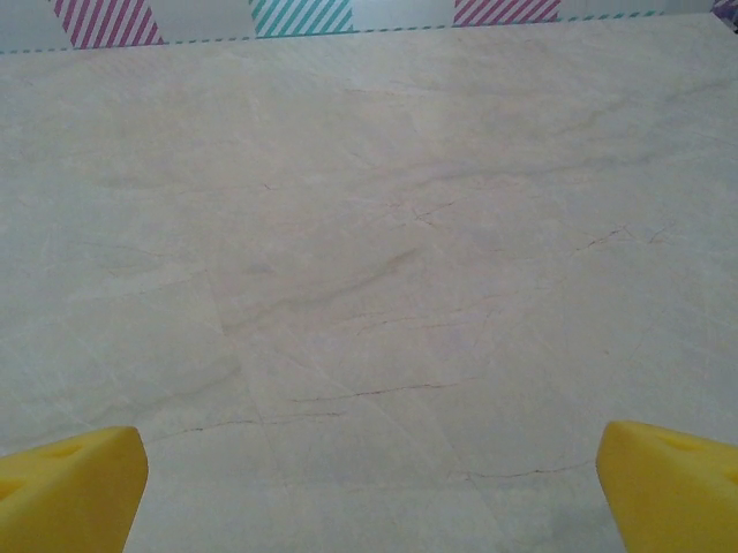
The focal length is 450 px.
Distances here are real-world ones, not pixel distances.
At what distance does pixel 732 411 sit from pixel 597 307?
0.186 feet

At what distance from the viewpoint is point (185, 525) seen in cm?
14.8

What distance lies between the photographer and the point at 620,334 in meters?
0.18

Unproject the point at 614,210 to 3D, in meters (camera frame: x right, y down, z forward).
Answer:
(0.125, -0.034, 0.224)

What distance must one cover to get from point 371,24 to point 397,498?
38.3 centimetres

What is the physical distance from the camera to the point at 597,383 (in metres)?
0.17

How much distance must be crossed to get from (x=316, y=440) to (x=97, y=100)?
0.31 metres

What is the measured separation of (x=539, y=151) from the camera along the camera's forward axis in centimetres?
25.7

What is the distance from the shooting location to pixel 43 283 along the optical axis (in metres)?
0.22

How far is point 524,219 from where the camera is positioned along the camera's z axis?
22.4 centimetres

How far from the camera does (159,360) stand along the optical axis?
0.19m

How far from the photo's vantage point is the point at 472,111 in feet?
0.94

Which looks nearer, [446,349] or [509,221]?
[446,349]

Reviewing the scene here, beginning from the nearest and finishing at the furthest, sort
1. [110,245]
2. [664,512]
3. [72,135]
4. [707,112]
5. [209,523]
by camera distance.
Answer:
1. [664,512]
2. [209,523]
3. [110,245]
4. [707,112]
5. [72,135]

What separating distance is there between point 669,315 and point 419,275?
104 mm

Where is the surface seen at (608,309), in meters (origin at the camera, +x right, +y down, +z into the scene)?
(0.102, 0.013, 0.188)

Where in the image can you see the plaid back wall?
(300, 14)

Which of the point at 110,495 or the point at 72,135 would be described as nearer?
the point at 110,495
